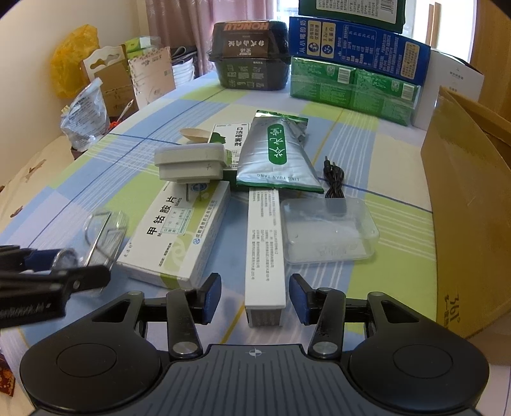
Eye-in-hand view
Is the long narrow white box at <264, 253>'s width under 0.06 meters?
Yep.
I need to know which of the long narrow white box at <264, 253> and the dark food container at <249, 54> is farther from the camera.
The dark food container.
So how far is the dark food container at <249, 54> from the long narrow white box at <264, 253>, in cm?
About 45.7 centimeters.
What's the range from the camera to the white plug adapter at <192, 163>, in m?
About 0.197 meters.
